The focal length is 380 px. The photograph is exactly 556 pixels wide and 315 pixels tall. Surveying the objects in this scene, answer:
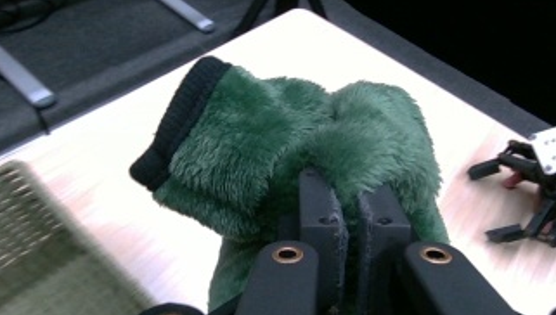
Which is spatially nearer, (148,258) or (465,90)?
(148,258)

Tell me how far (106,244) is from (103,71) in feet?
4.199

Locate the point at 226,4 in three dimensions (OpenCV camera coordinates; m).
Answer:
(-0.251, -0.751, 1.892)

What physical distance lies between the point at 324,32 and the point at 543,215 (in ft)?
1.502

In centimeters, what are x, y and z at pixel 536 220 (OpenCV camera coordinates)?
(29.6, 7.2, 40.6)

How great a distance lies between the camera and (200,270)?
1.274ft

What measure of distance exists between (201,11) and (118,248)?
1.648 m

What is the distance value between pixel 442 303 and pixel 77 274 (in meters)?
0.389

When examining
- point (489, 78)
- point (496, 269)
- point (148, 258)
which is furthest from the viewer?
point (489, 78)

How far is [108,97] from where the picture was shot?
4.662 feet

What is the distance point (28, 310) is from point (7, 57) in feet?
4.687

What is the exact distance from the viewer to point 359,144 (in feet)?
0.324

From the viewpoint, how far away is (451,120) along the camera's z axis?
576 mm

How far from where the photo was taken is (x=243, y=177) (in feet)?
0.371

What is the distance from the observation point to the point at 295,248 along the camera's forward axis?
2.87 inches

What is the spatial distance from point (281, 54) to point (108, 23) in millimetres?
1352

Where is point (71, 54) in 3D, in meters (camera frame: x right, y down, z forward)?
(-0.803, -0.402, 1.542)

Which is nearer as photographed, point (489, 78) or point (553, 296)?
point (553, 296)

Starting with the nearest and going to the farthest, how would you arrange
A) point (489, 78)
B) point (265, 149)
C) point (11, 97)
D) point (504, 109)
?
point (265, 149), point (489, 78), point (11, 97), point (504, 109)

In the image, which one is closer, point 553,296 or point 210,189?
point 210,189

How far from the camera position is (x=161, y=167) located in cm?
12.0

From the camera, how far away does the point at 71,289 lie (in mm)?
358

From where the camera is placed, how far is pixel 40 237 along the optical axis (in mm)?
375
